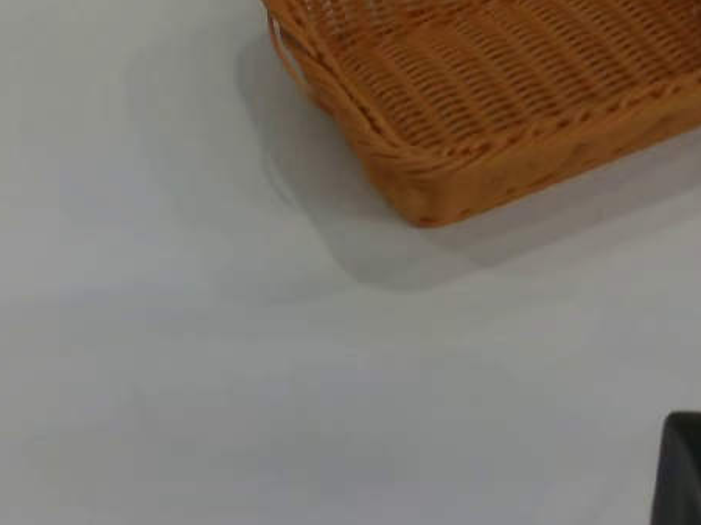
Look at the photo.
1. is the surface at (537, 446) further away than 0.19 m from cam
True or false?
True.
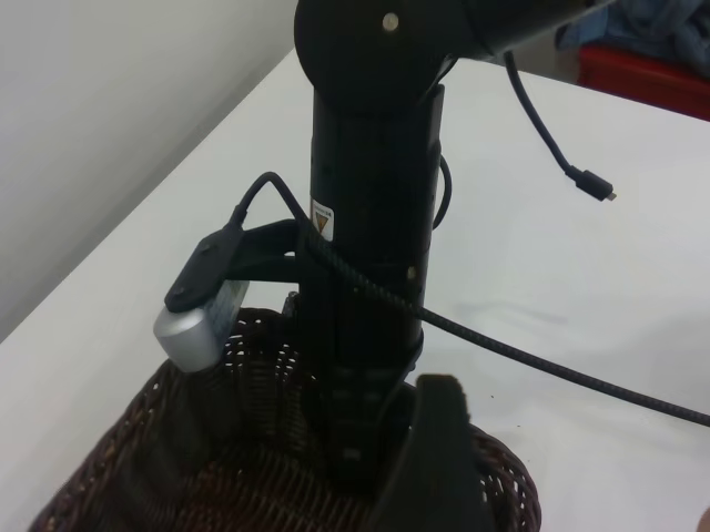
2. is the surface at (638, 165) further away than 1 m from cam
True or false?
False.
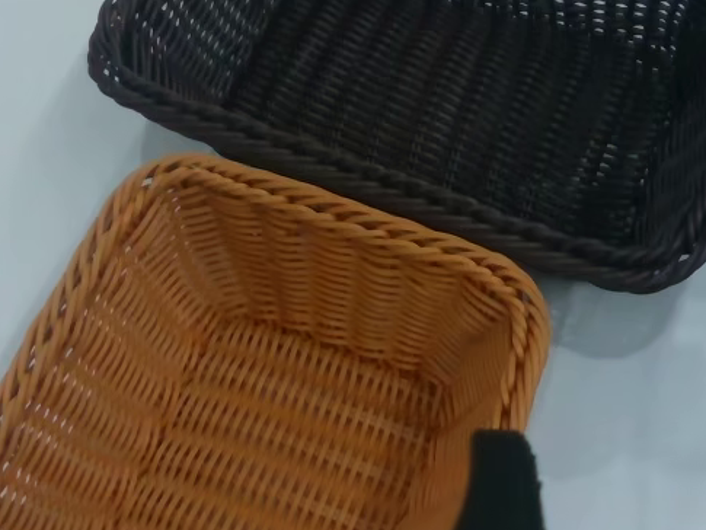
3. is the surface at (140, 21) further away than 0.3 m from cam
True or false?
True.
